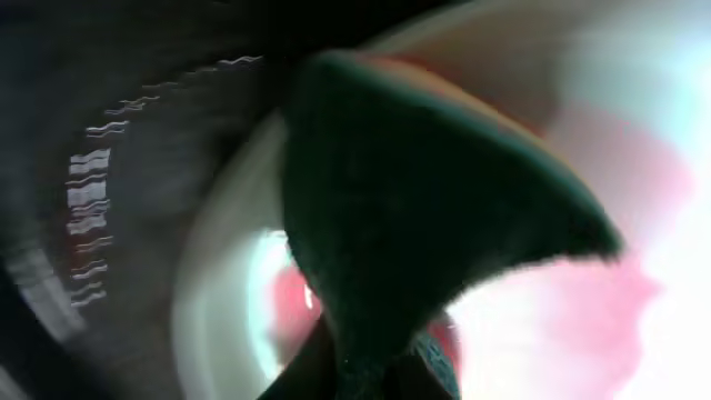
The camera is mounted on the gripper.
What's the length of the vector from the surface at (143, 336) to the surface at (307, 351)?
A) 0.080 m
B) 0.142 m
A
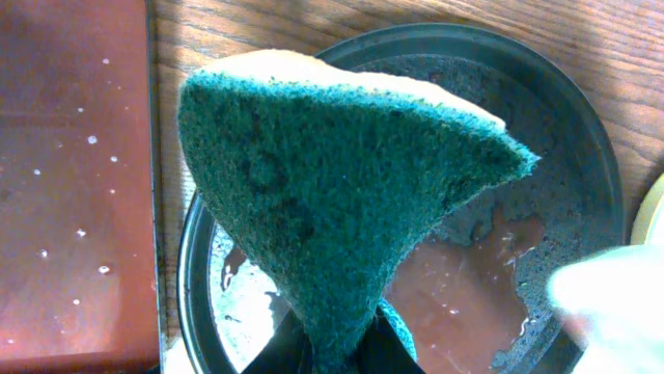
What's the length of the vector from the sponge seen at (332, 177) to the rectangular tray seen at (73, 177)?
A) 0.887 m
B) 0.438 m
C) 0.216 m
C
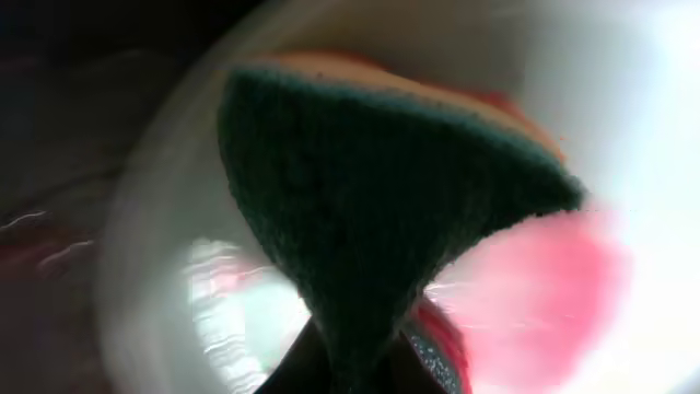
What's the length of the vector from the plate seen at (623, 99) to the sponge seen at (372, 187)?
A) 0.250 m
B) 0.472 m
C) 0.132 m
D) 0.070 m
D
